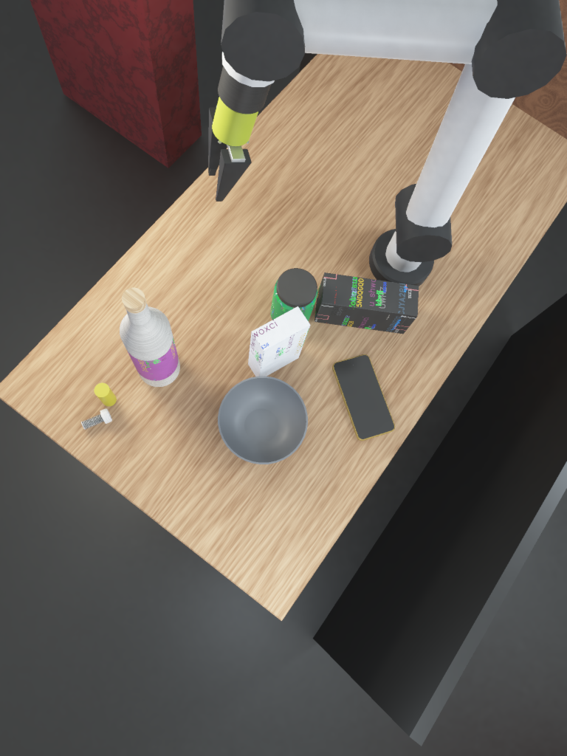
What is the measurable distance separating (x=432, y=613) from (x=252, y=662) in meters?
0.845

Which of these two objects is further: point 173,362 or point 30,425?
point 30,425

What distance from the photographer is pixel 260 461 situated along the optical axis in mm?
986

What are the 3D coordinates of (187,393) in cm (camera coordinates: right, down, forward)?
(-17.2, 2.7, 105.0)

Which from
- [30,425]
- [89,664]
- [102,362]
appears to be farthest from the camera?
[30,425]

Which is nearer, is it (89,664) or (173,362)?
(173,362)

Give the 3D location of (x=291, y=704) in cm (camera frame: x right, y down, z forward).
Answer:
(2.4, 92.1, 164.1)

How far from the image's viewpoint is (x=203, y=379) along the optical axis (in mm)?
1060

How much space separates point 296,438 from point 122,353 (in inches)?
13.90

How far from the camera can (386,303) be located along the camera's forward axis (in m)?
1.038

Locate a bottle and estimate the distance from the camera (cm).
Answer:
(148, 340), 85.3 cm

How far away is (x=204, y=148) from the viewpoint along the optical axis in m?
2.141

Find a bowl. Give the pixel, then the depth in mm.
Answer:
(263, 420), 1044 mm

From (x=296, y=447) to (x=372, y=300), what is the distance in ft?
0.966

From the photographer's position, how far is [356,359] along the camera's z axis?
1089mm

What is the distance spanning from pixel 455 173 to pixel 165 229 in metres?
0.569

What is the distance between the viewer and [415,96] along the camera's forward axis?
1.289 metres

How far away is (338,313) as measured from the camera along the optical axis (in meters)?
1.062

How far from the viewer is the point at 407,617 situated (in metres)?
1.105
